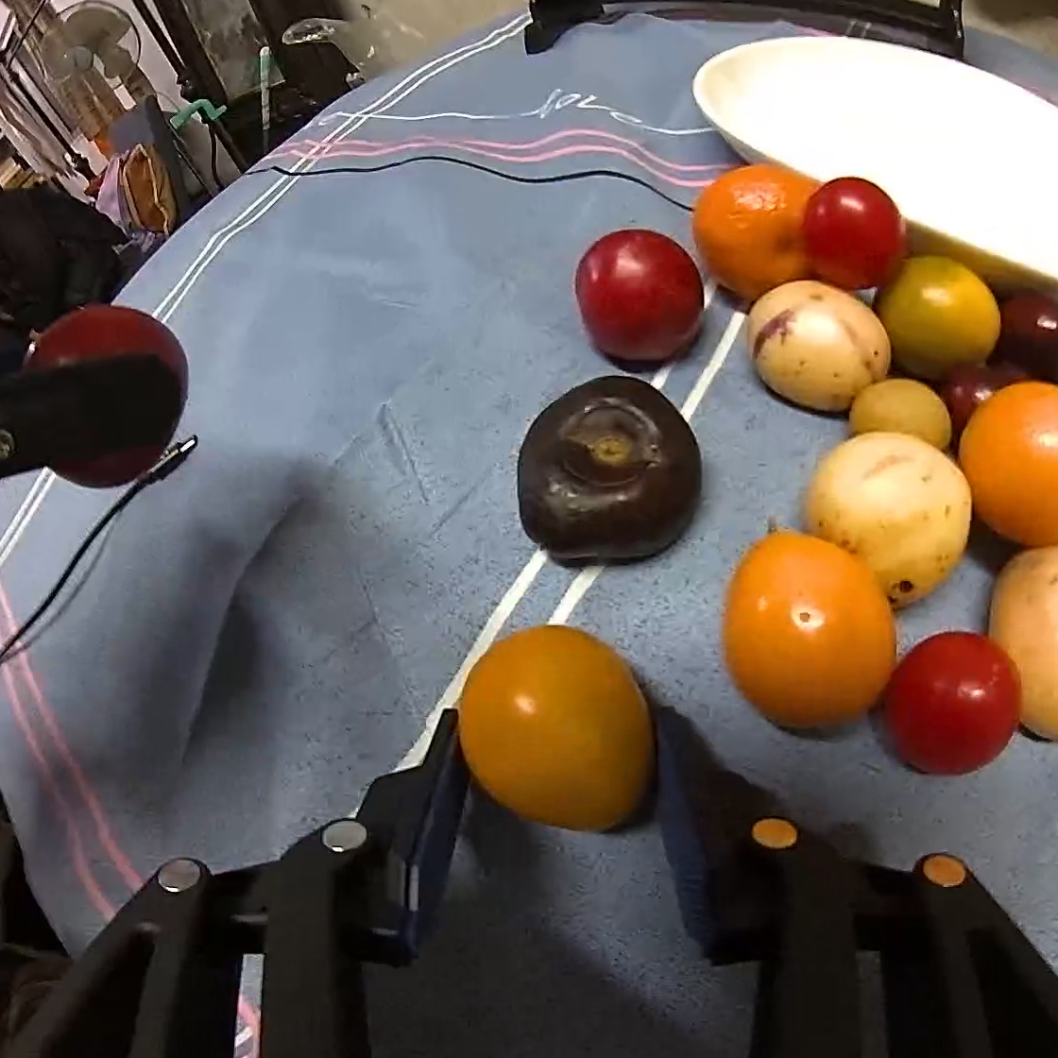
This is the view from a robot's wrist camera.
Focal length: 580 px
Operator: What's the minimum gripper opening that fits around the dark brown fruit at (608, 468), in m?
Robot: 0.043 metres
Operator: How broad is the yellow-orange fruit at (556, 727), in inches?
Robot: 1.4 inches
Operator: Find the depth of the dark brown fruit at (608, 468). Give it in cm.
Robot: 13.0 centimetres
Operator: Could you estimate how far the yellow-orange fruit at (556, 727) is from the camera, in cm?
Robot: 9.7 centimetres
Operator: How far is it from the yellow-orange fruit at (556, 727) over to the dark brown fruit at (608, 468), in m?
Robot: 0.061 metres
